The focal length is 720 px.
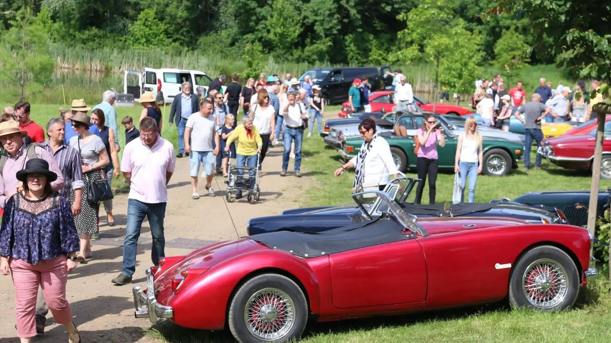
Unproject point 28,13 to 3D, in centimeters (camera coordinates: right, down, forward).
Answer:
(-1243, -711, 3253)

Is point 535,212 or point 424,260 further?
point 535,212

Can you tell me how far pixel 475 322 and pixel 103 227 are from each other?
6.83 meters

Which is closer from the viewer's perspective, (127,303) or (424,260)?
(424,260)

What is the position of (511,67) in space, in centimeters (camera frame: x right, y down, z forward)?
(265, -134, 930)

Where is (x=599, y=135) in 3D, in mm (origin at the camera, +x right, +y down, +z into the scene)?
(3464, -429, 8523)

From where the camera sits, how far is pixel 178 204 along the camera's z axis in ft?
44.6

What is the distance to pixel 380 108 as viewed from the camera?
28.8m

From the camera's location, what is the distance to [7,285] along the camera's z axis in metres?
8.24

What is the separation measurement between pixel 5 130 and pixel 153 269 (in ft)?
6.23

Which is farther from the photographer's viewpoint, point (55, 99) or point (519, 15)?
point (55, 99)

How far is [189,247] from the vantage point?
33.9ft

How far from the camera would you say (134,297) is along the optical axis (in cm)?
656

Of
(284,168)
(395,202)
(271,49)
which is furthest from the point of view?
(271,49)

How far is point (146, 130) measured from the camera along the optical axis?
318 inches

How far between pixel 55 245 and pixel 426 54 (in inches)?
1196

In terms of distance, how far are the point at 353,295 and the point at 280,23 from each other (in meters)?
49.8

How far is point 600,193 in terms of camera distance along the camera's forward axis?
10016 mm

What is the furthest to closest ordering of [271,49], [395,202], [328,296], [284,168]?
[271,49] > [284,168] > [395,202] > [328,296]

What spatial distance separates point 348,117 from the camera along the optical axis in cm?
2372

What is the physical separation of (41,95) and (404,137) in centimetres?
2280

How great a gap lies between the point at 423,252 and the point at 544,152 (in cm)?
1323

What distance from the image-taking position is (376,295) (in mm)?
6375
